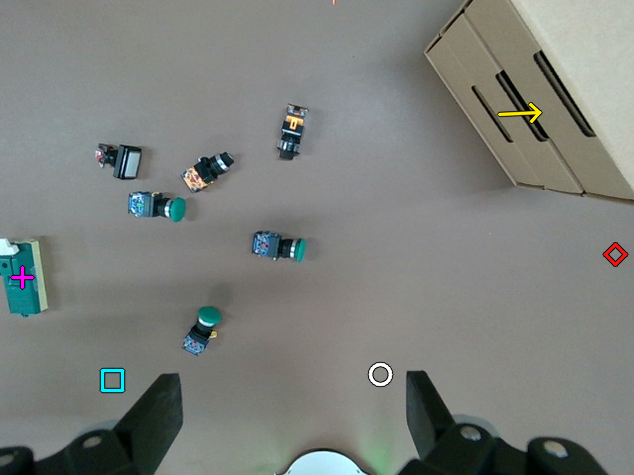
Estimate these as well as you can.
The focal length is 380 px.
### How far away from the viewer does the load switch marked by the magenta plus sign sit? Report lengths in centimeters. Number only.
60.5

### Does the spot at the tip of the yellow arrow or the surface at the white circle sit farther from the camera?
surface at the white circle

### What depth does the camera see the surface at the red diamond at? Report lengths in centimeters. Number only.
59.1

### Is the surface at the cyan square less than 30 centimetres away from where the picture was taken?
nope

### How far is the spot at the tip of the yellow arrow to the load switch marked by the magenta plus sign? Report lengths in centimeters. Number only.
75.3

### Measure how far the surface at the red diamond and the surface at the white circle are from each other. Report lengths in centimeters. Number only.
41.7

